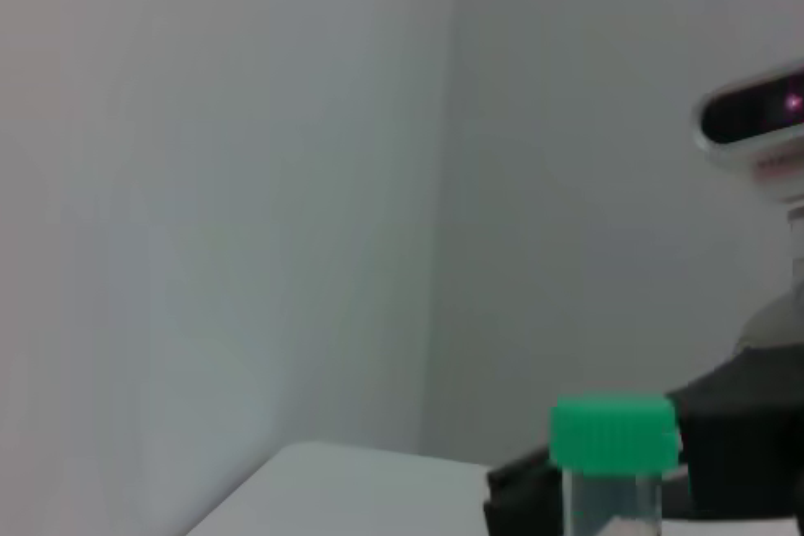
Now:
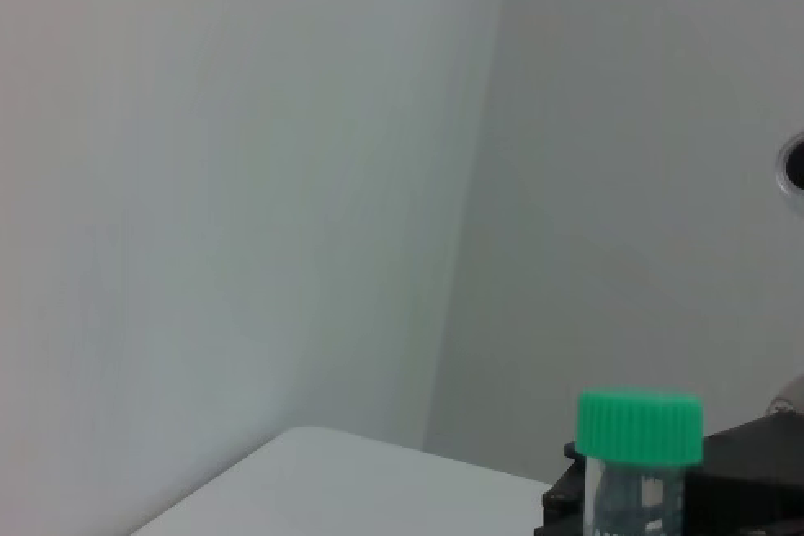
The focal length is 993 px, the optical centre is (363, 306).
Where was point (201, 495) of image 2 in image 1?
[201, 531]
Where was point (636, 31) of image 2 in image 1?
[581, 11]
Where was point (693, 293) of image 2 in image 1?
[665, 264]
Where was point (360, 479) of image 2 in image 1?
[357, 493]
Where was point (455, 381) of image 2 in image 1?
[440, 375]
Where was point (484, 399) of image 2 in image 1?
[471, 389]
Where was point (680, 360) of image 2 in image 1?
[659, 331]
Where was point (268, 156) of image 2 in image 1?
[229, 185]
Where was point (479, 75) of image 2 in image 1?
[430, 70]
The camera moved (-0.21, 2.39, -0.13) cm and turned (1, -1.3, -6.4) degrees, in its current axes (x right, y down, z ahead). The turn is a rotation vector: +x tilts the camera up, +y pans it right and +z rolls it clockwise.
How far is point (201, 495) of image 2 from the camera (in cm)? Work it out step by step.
Match in image 1: (201, 531)
Lens distortion: small
Corrected for the turn = (201, 531) rotated by (-1, 1.3, 6.4) degrees = (198, 530)
Disparity in y = 530 − 495 = 35 px
Pixels from centre = 530 − 306 = 224 px
Depth = (focal length × move down − pixels from centre × move ahead) ÷ disparity = (993 × 2.39 − 224 × (-0.13)) ÷ 35 = (2373.27 − (-29.12)) ÷ 35 = 2402.39 ÷ 35 = 68.6 cm
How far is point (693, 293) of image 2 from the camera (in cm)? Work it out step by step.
Match in image 1: (665, 264)
Lens distortion: small
Corrected for the turn = (665, 264) rotated by (-1, 1.3, 6.4) degrees = (692, 316)
Disparity in y = 316 − 293 = 23 px
Pixels from centre = 316 − 306 = 10 px
Depth = (focal length × move down − pixels from centre × move ahead) ÷ disparity = (993 × 2.39 − 10 × (-0.13)) ÷ 23 = (2373.27 − (-1.3)) ÷ 23 = 2374.57 ÷ 23 = 103.2 cm
